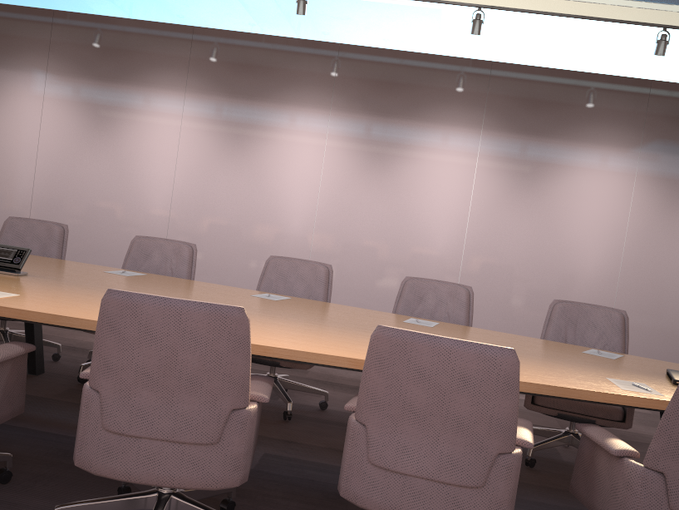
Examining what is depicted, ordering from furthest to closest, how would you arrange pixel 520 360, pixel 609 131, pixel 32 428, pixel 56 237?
1. pixel 609 131
2. pixel 56 237
3. pixel 32 428
4. pixel 520 360

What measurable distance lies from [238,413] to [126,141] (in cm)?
599

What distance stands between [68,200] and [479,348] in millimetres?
6644

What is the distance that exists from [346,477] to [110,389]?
0.84 metres

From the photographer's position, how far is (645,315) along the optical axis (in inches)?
289

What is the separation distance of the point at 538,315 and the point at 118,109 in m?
4.90

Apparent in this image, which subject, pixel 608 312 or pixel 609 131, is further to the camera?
pixel 609 131

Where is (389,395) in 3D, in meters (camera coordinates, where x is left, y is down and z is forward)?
(-0.16, 0.46, 2.41)

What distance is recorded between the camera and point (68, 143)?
7.93m

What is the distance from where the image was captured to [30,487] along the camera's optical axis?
301cm

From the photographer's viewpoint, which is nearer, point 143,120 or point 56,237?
point 56,237

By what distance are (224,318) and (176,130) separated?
5.81 metres

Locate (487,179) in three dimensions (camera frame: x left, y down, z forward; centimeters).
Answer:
(-150, -76, 747)

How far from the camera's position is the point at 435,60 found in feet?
24.6

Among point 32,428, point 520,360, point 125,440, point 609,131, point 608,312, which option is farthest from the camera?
point 609,131

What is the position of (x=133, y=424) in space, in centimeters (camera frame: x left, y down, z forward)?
(67, 55, 239)

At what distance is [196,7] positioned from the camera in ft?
26.5

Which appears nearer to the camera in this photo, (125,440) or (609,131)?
(125,440)

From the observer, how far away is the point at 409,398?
2383mm

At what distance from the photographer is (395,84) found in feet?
24.7

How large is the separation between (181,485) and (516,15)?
262 inches

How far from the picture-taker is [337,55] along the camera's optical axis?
24.9ft

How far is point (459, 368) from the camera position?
232 centimetres
